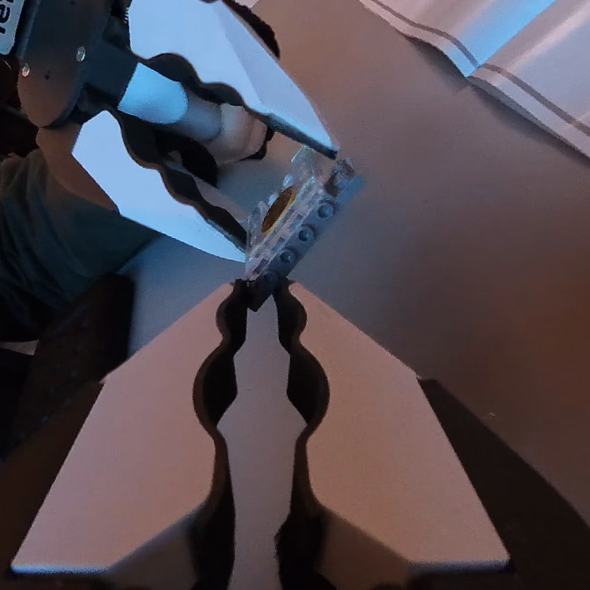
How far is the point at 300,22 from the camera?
41.9 centimetres

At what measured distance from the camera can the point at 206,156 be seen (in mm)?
248

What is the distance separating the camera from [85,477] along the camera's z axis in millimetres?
72

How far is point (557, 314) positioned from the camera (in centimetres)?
15.6

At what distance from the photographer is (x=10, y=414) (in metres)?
0.358
